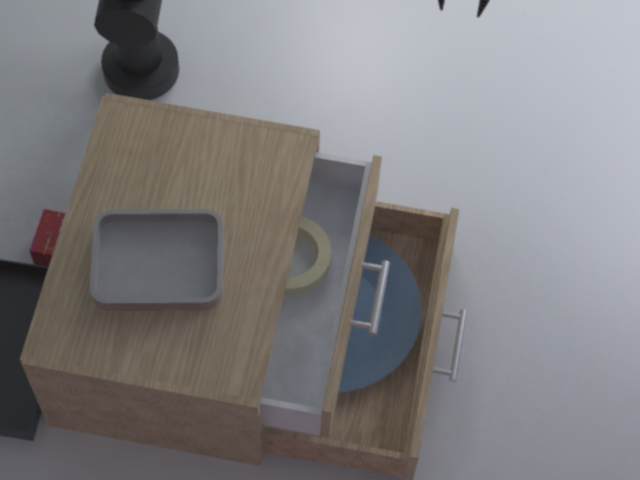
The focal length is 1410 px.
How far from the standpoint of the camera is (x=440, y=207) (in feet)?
6.835

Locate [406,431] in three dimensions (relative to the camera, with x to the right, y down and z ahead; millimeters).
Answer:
(115, 254, 1865)

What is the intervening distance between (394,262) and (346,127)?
10.13 inches

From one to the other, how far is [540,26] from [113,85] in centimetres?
68.2

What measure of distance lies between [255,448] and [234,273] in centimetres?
23.6

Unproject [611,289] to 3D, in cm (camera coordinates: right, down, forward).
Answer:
(42.0, 7.1, 202.7)

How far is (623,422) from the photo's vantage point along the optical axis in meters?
1.933

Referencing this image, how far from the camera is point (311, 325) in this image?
1.862 metres

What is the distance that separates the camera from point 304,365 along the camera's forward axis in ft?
6.020

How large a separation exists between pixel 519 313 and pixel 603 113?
373 mm

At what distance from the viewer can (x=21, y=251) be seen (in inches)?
80.07

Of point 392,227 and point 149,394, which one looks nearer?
point 149,394

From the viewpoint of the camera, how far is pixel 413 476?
1.859m

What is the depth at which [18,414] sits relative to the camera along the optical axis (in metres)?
1.915

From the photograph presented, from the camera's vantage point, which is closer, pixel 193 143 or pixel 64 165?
pixel 193 143

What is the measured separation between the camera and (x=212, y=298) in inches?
68.48

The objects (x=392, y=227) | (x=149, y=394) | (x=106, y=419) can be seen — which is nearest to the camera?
(x=149, y=394)

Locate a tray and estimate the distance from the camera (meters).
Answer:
(157,260), 1.785 meters
